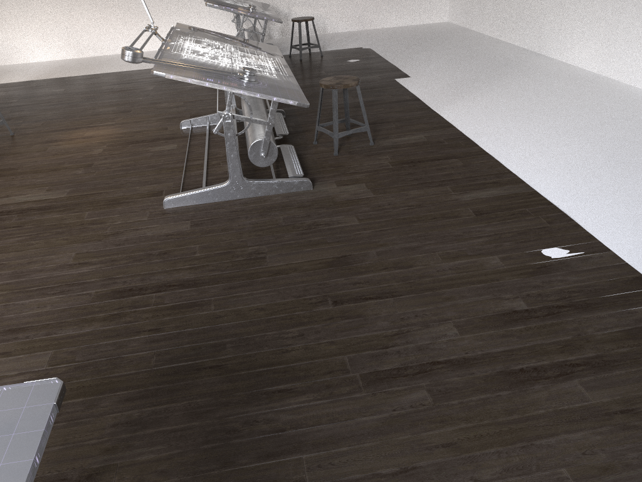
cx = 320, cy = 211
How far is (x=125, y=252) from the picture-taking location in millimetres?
3117

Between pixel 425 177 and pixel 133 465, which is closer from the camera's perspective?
pixel 133 465

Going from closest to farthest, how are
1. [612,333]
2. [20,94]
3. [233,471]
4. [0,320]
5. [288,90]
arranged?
[233,471] → [612,333] → [0,320] → [288,90] → [20,94]

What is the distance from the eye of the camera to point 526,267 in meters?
2.71

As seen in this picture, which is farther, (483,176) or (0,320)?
(483,176)

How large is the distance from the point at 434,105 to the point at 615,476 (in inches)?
158

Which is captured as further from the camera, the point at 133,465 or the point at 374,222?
the point at 374,222

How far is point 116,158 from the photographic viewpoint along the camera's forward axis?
4.54 metres

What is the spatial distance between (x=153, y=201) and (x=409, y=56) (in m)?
4.74

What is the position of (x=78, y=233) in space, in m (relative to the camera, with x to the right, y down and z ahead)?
(-1.48, 0.13, 3.38)

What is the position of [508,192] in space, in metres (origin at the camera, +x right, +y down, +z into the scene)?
(1.17, -0.12, 3.46)

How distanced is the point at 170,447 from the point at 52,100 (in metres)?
5.73

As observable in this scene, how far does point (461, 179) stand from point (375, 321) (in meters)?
1.62

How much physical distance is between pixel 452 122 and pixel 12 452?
14.3 ft

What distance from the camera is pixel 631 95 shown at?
513cm

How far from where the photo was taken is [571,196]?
3.37 meters

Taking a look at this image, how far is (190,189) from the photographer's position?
3853 mm

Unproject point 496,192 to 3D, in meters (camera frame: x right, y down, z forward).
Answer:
(1.10, -0.12, 3.48)

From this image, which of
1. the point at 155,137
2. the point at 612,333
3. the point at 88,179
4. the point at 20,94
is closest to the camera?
the point at 612,333

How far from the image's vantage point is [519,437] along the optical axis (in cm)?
183

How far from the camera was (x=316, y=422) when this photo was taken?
1940mm

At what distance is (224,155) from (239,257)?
161cm

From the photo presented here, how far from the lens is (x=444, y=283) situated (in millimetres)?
2633
